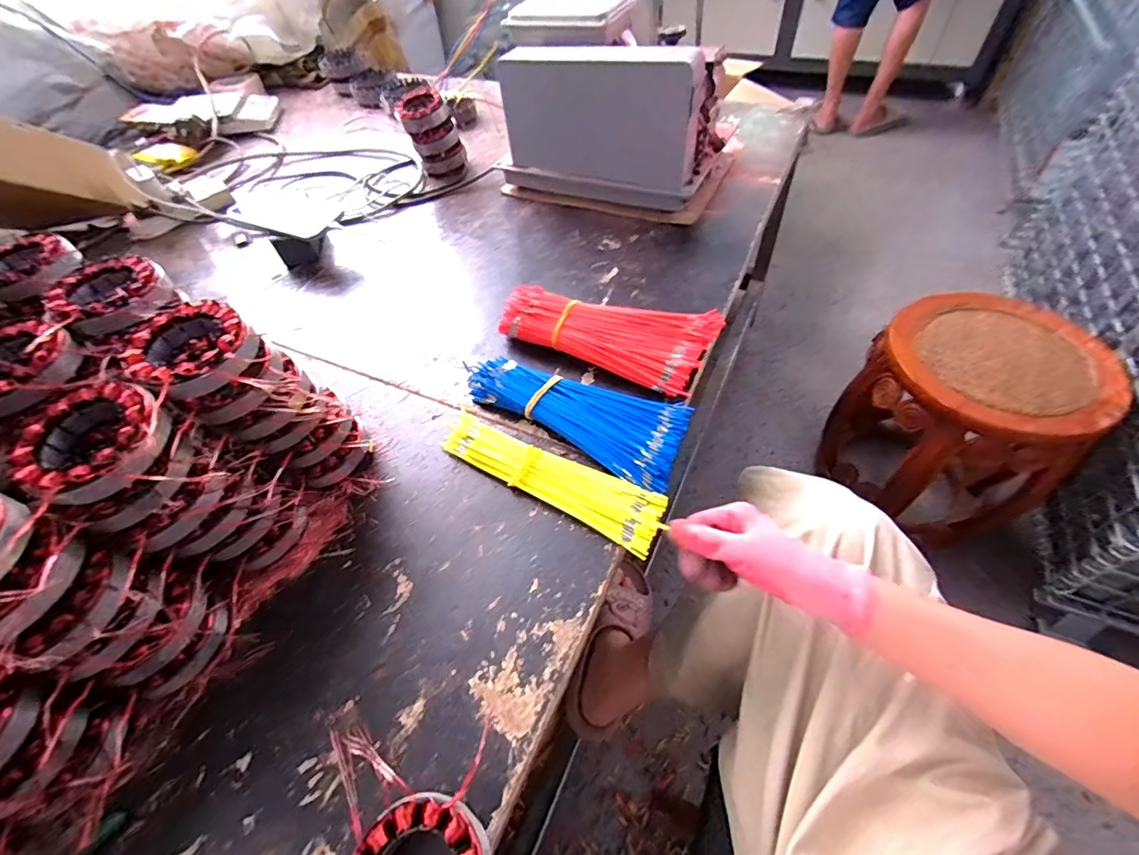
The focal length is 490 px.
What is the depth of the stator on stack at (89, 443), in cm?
33.9
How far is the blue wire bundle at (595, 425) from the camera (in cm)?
52.0
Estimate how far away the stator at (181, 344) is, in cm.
37.9
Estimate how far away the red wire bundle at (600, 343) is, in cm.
57.8
